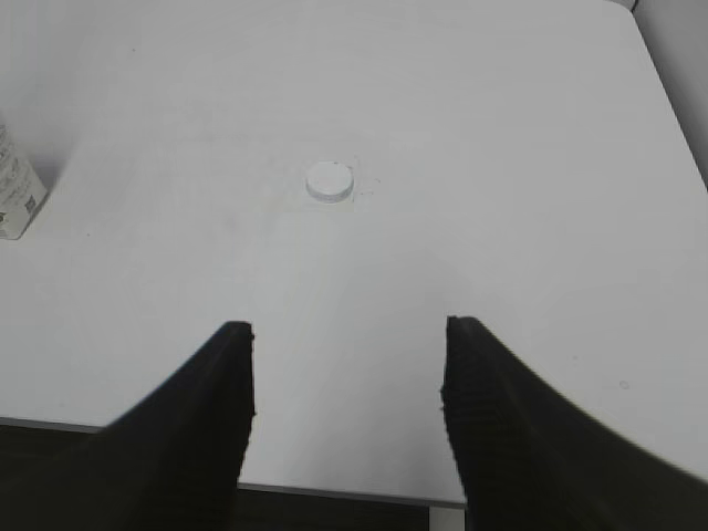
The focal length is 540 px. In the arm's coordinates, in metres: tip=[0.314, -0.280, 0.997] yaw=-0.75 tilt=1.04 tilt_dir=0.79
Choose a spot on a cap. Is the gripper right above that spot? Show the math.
Cap: pixel (329, 183)
Going straight down, the gripper lands at: (324, 523)
Error right in the picture ~ 0.000 m
Error up in the picture ~ 0.252 m
Picture right, in the arm's axes = (cos(yaw), sin(yaw)) = (cos(-0.75), sin(-0.75)) = (0.732, -0.682)
Picture up, in the arm's axes = (-sin(yaw), cos(yaw)) = (0.682, 0.732)
Move = error right * picture right + error up * picture up = 0.000 * (0.732, -0.682) + 0.252 * (0.682, 0.732) = (0.172, 0.184) m
New position = tip + move = (0.314, -0.280) + (0.172, 0.184) = (0.486, -0.096) m
Length of the move = sqrt(0.172**2 + 0.184**2) = 0.252 m
Lined up (within 0.02 m)? 0.252 >= 0.02, so no
